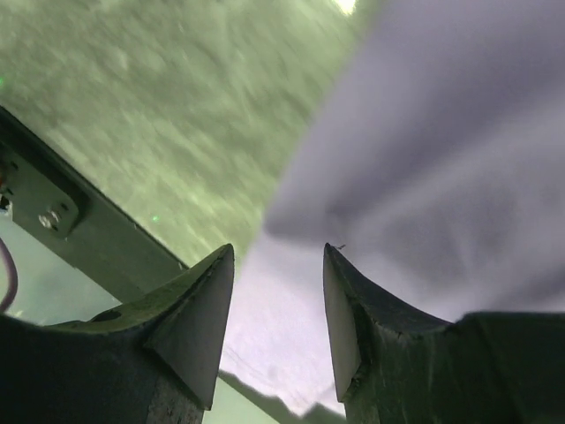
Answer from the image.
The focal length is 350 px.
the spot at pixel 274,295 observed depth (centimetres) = 22.3
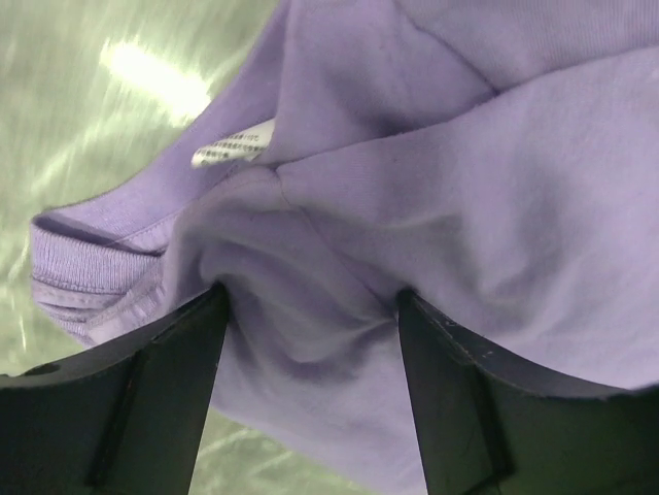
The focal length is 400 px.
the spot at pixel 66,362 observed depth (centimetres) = 8.0
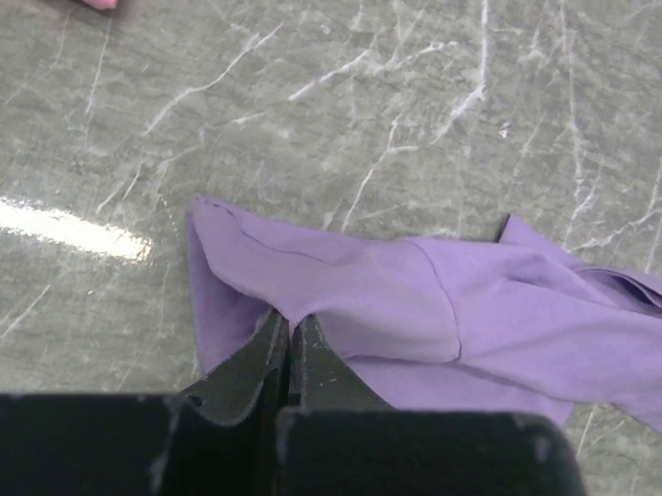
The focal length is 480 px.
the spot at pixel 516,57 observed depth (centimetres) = 43.8
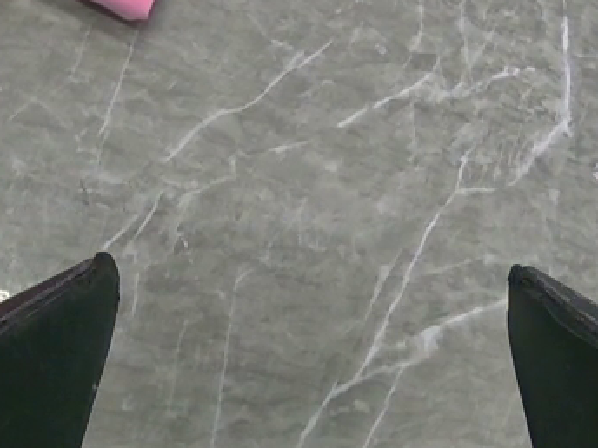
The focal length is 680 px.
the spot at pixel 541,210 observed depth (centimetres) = 43.0
